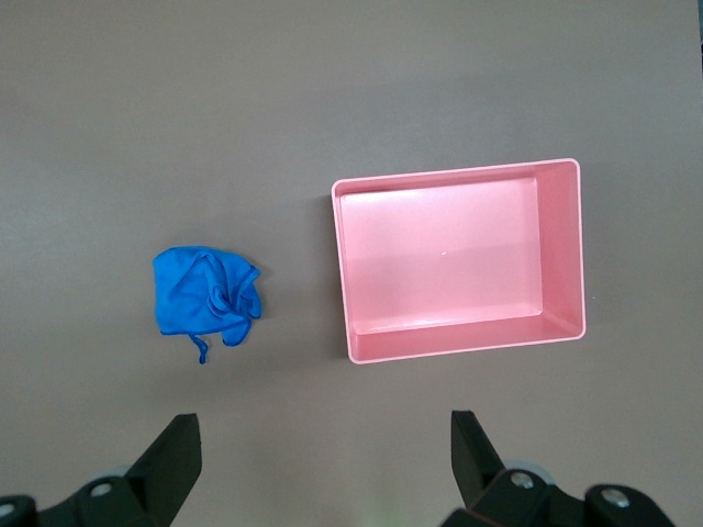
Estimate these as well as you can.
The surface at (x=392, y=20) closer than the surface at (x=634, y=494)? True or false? false
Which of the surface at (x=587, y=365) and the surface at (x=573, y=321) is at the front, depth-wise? the surface at (x=573, y=321)
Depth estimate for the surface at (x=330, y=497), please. 27.4in
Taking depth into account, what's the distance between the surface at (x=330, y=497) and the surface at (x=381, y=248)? 16.6in
